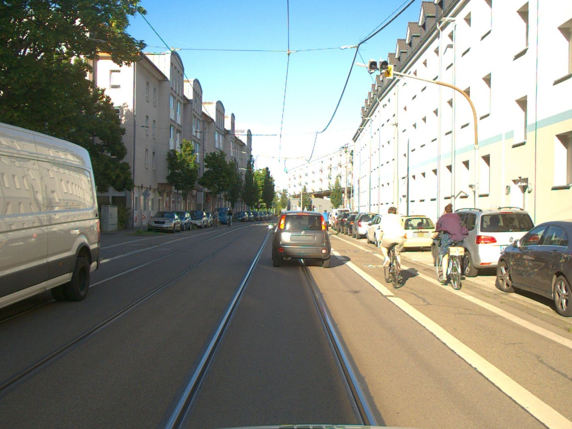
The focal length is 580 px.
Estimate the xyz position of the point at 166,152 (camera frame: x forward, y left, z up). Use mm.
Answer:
(52728, 10874, 5354)

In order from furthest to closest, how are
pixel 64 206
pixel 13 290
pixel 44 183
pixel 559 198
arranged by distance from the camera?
pixel 559 198 > pixel 64 206 > pixel 44 183 > pixel 13 290

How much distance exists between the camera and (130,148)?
147ft

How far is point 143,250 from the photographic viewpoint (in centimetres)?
2186

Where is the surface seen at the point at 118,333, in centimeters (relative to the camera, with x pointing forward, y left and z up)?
(728, 210, -142)

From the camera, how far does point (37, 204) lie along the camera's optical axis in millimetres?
8007

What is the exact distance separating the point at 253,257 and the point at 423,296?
9007 mm

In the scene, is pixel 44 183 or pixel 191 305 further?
pixel 191 305

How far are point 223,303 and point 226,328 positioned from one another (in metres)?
2.00

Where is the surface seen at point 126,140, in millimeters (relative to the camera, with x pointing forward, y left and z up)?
(44772, 12322, 5433)

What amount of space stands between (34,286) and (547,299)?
8665 millimetres

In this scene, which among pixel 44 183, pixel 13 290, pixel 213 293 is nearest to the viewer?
pixel 13 290

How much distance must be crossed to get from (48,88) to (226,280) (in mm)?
9333

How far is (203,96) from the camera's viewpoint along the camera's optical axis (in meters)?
70.0

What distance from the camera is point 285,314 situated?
8.63 m

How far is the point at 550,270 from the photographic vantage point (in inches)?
377

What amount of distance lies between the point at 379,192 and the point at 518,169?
28.8 metres

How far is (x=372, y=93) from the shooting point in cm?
5879

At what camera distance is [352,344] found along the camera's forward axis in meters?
6.77

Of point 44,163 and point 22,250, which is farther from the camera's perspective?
point 44,163

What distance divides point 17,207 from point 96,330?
70.7 inches

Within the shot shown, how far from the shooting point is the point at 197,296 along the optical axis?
1043 cm

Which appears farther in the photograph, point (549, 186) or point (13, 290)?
point (549, 186)
